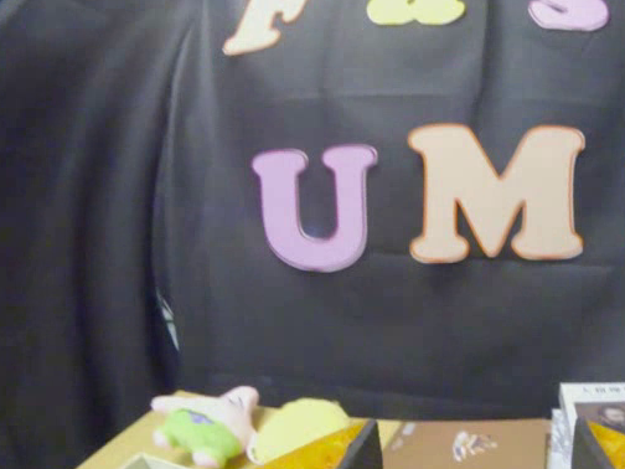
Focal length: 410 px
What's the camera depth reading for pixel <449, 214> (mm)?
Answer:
831 millimetres.
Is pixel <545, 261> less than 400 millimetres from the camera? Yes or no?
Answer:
No.
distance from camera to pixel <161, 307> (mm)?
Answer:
1150 millimetres.
